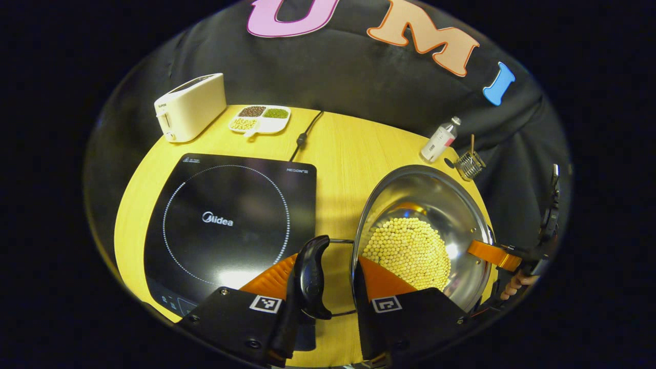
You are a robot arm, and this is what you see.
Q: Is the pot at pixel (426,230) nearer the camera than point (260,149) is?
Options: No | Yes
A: Yes
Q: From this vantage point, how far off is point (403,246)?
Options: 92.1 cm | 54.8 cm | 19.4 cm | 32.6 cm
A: 19.4 cm
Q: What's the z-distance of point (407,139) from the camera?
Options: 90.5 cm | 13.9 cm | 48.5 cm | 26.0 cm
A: 48.5 cm
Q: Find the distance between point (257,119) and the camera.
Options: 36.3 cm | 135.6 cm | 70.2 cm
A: 36.3 cm
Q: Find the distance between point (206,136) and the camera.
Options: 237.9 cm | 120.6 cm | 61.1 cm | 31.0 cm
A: 31.0 cm
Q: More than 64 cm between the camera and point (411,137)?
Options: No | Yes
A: No
